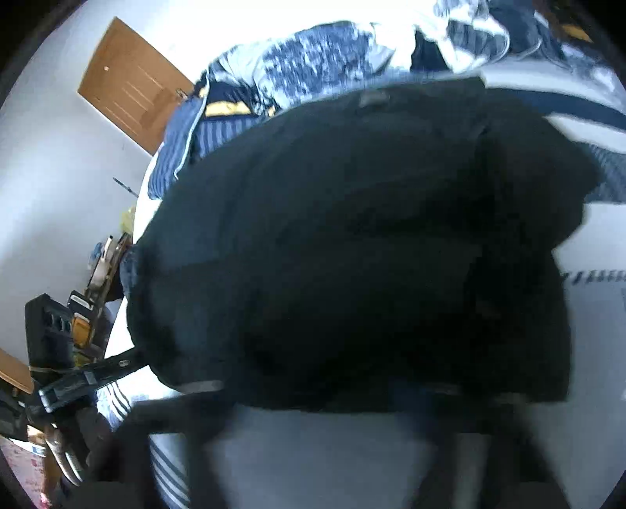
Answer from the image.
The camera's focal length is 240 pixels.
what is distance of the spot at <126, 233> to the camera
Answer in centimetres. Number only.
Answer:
133.9
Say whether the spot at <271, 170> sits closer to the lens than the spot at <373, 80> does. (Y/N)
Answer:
Y.
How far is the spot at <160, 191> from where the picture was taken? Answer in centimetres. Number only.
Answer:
69.3
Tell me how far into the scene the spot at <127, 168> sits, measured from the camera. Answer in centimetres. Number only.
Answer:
162.0
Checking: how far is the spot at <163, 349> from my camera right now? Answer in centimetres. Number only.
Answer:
16.9
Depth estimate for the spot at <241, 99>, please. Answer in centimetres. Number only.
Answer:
57.8
